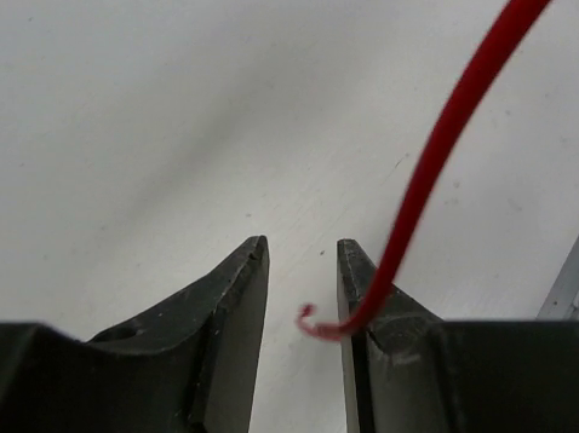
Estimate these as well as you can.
Query: How far from the camera would you say the surface at (x=385, y=42) is (centimetres)?
Result: 44.6 cm
Query: Give the depth of the surface at (x=367, y=140) relative to the camera. [centimetres]
Result: 40.0 cm
Query: What's the camera's distance to the surface at (x=39, y=75) (centimetres)?
Result: 39.6 cm
